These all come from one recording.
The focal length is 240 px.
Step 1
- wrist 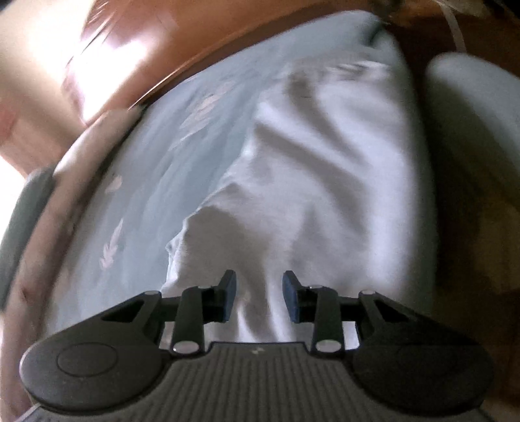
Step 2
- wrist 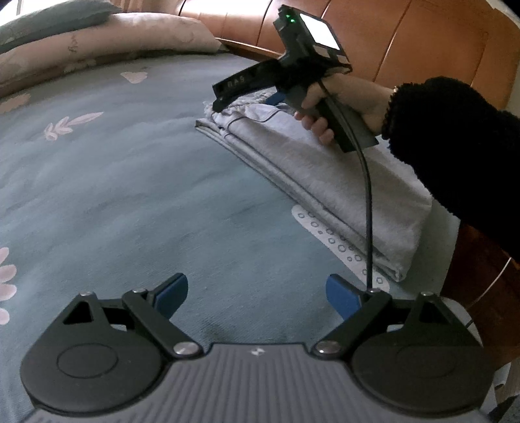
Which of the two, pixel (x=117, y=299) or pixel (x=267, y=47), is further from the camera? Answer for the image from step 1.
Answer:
pixel (x=267, y=47)
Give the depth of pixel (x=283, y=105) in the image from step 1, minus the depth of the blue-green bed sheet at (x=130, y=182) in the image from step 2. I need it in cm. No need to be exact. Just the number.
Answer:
6
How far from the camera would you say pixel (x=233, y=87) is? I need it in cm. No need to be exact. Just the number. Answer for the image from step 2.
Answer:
25
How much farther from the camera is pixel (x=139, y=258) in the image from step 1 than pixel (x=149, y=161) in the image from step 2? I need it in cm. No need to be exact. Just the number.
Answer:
8
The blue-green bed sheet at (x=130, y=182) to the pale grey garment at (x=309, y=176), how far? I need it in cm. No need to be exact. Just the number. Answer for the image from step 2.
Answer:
18
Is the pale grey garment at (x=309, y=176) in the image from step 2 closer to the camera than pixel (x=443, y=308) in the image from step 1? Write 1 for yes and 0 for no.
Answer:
0
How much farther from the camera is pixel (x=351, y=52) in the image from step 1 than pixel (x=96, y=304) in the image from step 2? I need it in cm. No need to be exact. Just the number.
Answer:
23
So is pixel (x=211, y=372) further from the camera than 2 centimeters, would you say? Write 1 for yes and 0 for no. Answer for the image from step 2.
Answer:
1
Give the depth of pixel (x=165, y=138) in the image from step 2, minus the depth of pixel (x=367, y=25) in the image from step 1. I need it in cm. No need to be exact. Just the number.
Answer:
-5
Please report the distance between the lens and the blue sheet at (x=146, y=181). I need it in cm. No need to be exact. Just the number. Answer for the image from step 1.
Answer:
47
